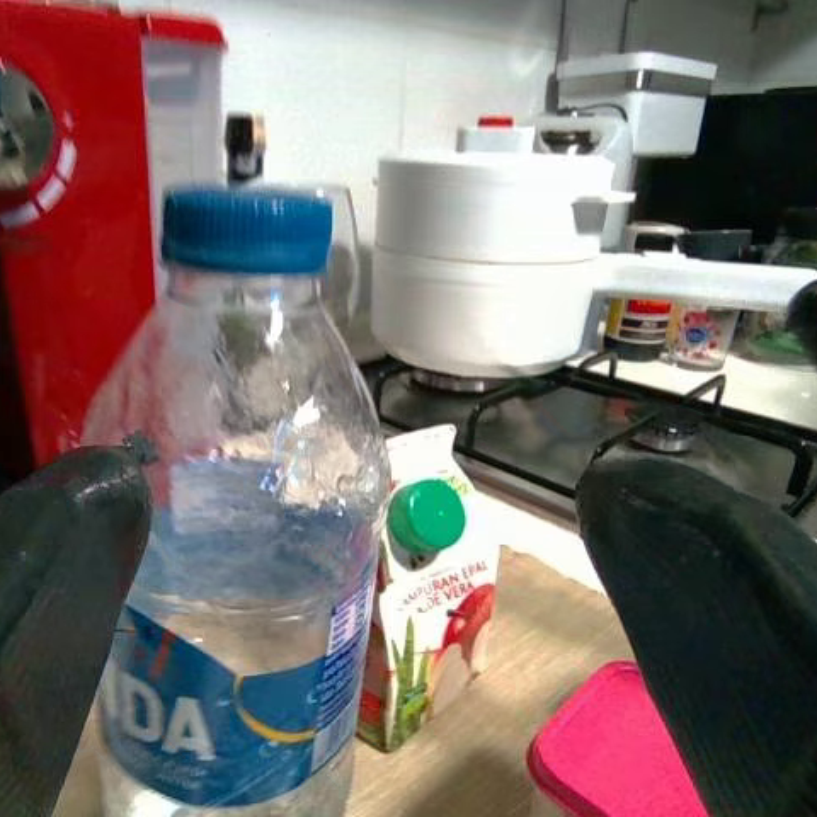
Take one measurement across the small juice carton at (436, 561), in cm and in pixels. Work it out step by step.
Actual size ≈ 12.1 cm
Endpoints: (419, 729), (450, 426)
Size in the image = √((450 − 419)² + (729 − 426)²) = 305 px
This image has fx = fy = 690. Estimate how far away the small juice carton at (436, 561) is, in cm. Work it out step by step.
Distance from the camera = focal length × actual size / size in the image = 690 × 12.1 / 305 = 27.4 cm
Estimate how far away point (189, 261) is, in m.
0.12
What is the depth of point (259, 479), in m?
0.12
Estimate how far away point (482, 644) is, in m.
0.29
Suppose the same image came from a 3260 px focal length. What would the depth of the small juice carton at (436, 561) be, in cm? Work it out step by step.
Distance from the camera = focal length × actual size / size in the image = 3260 × 12.1 / 305 = 129.3 cm
